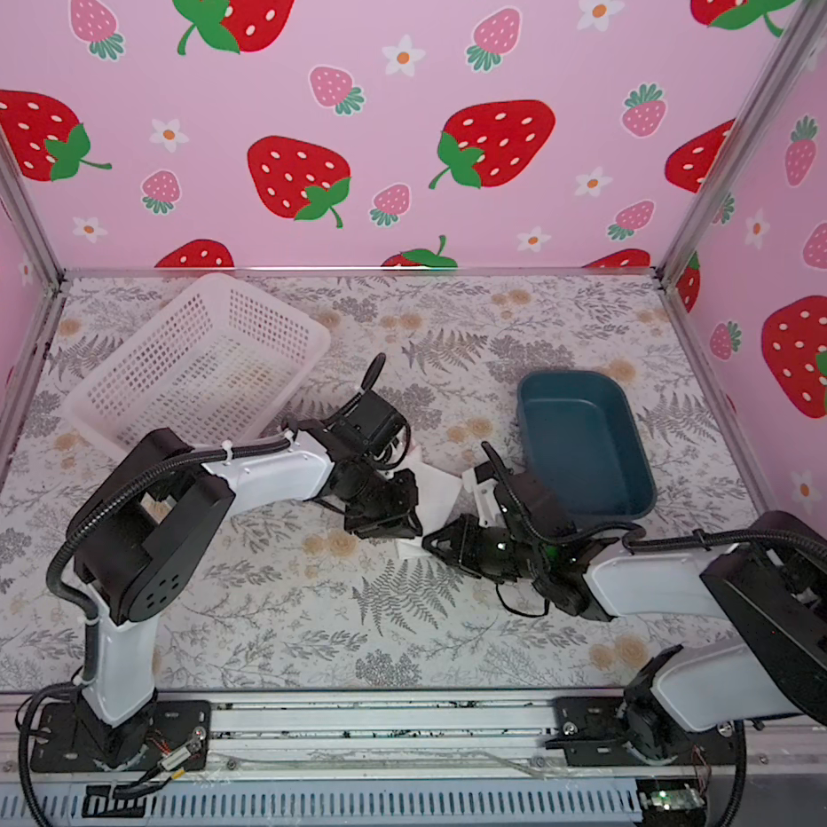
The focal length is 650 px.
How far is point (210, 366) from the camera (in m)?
1.093
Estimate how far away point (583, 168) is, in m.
1.118
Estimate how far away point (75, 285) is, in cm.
123.5
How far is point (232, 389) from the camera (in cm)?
106.8
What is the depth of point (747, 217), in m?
1.053
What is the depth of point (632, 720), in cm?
67.5
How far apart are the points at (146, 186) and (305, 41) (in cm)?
38.5
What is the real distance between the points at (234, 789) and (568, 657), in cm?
42.7
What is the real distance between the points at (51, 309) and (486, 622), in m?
0.939
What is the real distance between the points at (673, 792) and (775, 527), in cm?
43.1
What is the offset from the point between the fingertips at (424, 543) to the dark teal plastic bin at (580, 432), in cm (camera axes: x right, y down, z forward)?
26.0, -13.7, 11.3
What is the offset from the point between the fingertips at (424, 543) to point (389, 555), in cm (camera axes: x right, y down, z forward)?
-5.0, 1.6, -0.4
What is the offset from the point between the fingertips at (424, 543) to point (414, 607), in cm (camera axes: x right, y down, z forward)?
-2.0, 6.8, -4.9
